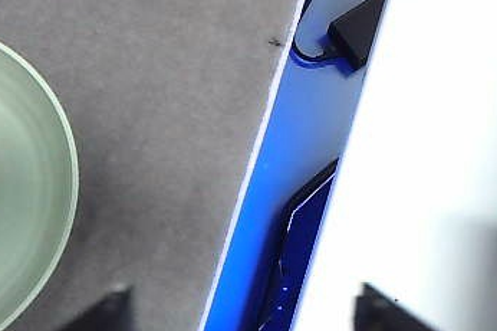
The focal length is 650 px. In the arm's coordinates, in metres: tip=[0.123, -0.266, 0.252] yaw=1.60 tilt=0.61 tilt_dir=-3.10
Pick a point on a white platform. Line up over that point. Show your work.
White platform: pixel (493, 115)
Spot straight below the gripper: (249, 326)
Error right in the picture ~ 0.149 m
Error up in the picture ~ 0.125 m
Picture right, in the arm's axes = (cos(yaw), sin(yaw)) = (cos(1.60), sin(1.60)) = (-0.029, 1.000)
Picture up, in the arm's axes = (-sin(yaw), cos(yaw)) = (-1.000, -0.029)
Move = error right * picture right + error up * picture up = 0.149 * (-0.029, 1.000) + 0.125 * (-1.000, -0.029) = (-0.129, 0.145) m
Target = tip + move = (0.123, -0.266) + (-0.129, 0.145) = (-0.006, -0.121) m
Distance to move = sqrt((-0.129)**2 + 0.145**2) = 0.194 m
Lined up before the move (within 0.02 m)? 0.194 >= 0.02, so no
